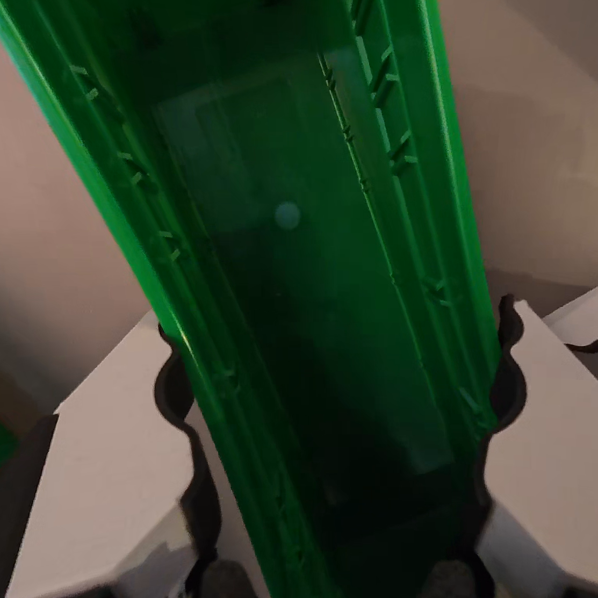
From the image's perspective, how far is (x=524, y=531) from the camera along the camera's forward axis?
5.8 centimetres

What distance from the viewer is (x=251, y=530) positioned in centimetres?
12.9

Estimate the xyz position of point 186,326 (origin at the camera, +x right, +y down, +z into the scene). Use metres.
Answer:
(-0.030, 0.008, 0.121)

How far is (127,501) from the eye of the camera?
2.72 inches

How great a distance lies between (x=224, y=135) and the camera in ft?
0.664

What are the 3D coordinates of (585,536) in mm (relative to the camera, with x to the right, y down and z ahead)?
(42, 35, 57)

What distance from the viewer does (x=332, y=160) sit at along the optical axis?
0.204 meters

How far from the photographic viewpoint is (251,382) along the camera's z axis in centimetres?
17.6

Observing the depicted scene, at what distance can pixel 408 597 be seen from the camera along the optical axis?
0.580ft

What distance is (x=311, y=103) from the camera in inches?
7.94

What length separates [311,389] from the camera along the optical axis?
0.712ft
